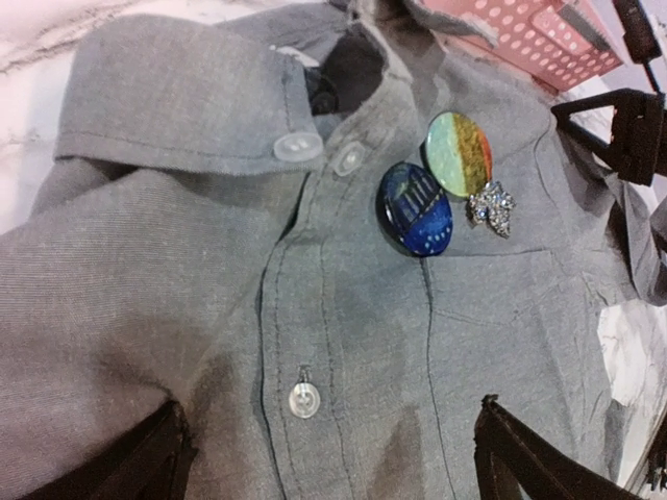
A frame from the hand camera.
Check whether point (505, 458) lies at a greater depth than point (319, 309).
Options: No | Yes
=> No
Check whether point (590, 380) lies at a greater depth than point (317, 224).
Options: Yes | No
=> Yes
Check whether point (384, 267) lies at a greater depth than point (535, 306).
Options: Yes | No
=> No
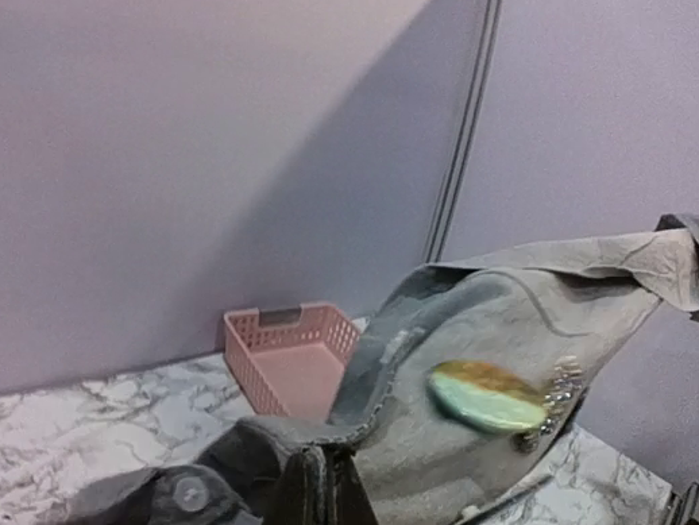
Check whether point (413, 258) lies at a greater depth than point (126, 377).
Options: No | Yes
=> Yes
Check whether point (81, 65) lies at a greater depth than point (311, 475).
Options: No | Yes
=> Yes
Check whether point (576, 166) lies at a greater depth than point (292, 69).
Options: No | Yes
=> Yes
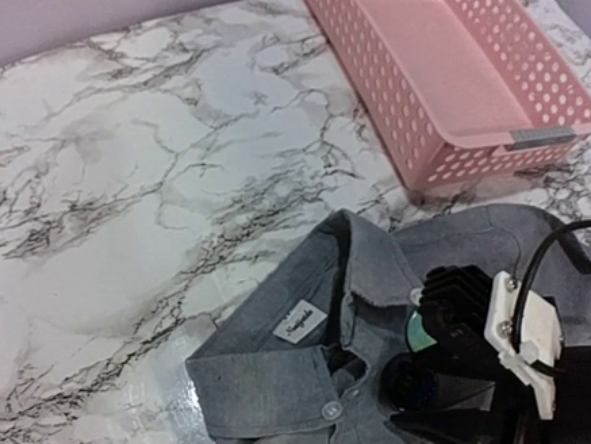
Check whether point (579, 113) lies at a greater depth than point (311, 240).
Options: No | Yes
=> Yes
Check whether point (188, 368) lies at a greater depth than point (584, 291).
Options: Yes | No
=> No
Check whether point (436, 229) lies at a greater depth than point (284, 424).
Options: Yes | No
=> Yes
